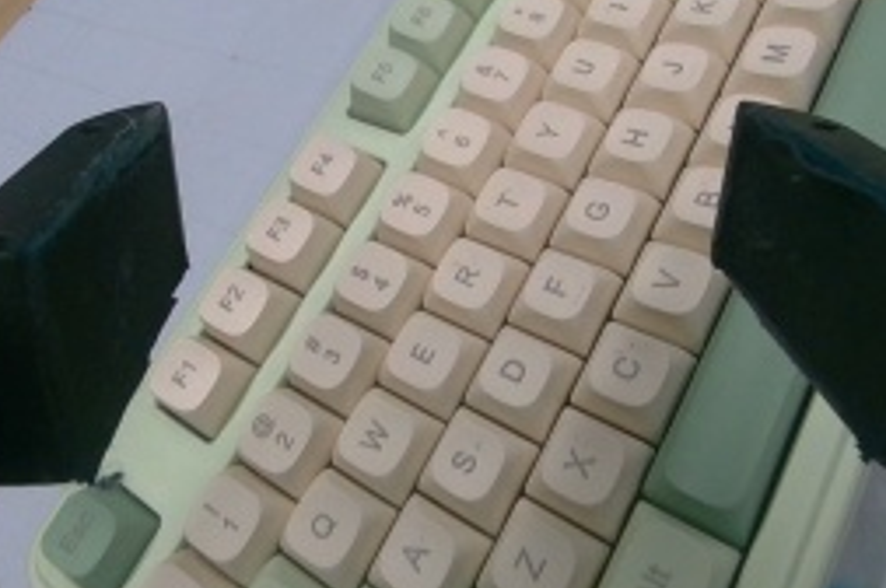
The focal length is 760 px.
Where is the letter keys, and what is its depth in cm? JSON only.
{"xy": [492, 306], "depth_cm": 15.6}
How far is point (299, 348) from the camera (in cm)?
16.2
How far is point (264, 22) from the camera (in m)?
0.287
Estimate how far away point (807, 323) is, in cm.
8.9
